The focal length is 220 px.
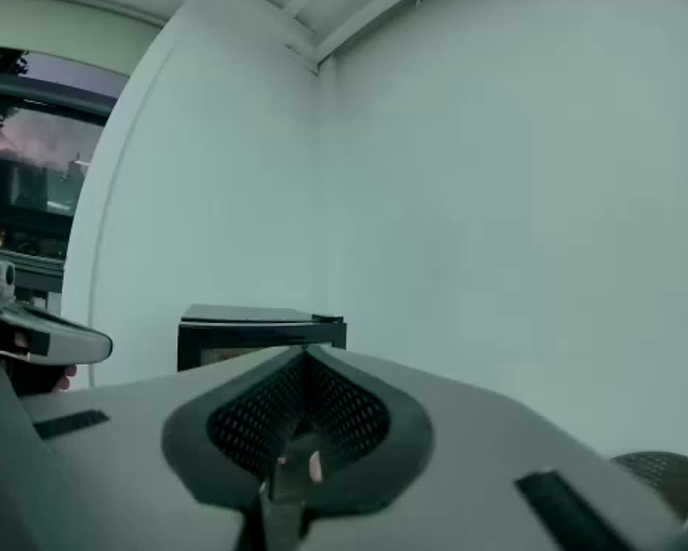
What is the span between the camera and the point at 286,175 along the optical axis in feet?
3.286

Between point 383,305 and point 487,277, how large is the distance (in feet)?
1.283

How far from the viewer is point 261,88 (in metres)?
0.880

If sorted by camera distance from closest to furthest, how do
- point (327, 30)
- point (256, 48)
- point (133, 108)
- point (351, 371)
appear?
point (351, 371), point (133, 108), point (256, 48), point (327, 30)

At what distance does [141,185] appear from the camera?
0.547 m

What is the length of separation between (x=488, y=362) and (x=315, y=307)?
73.4 cm

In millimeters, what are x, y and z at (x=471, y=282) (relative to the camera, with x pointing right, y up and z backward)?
(412, -30, -698)

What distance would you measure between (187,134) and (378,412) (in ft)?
3.426

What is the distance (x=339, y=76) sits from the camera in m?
1.133

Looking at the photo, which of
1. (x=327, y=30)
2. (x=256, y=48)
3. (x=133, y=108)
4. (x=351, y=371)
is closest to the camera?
(x=351, y=371)

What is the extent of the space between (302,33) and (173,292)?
178.3 cm

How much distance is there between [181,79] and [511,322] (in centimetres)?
155.4

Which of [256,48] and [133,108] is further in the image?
[256,48]

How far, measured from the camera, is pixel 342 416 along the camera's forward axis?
88 mm

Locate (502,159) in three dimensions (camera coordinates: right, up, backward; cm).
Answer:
(54.4, 36.1, -61.9)

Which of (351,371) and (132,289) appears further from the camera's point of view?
(132,289)

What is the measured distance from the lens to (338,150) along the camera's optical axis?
1.090m

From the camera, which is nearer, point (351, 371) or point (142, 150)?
point (351, 371)

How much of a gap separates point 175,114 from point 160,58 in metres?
0.324

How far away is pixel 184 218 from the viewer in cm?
67.0

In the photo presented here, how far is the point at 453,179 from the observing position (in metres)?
0.733

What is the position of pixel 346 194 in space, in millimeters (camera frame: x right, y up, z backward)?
(21, 393, -1051)

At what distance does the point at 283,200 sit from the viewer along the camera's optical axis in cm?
98.8
